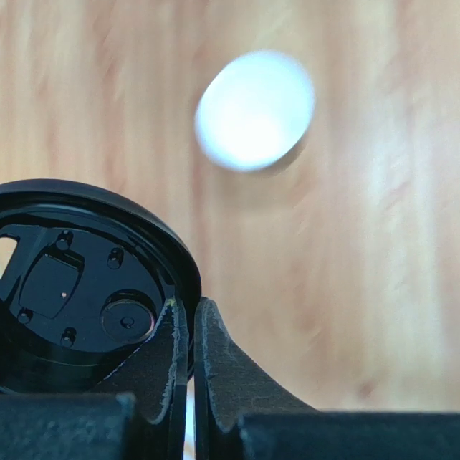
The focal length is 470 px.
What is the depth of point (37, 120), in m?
0.557
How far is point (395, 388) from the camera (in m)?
0.419
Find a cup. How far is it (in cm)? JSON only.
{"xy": [256, 109], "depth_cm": 38.9}
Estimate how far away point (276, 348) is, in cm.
45.3
